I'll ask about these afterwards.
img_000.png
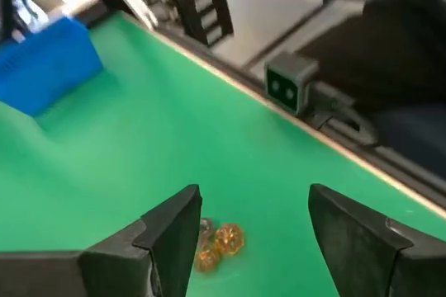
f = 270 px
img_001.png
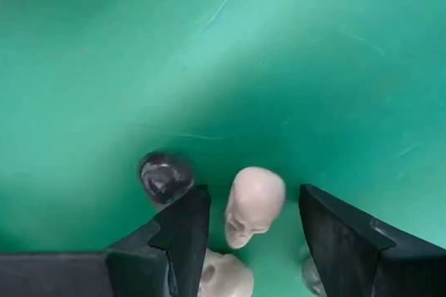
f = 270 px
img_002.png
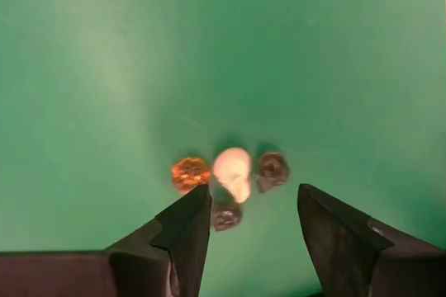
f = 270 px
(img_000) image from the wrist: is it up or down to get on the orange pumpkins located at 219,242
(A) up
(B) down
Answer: (B)
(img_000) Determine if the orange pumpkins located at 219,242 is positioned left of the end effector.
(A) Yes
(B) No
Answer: (A)
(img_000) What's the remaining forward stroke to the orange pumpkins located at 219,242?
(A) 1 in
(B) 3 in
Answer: (B)
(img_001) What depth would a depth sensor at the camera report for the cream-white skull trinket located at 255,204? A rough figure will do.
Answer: 4 in
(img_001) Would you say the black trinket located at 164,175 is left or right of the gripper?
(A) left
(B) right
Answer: (A)
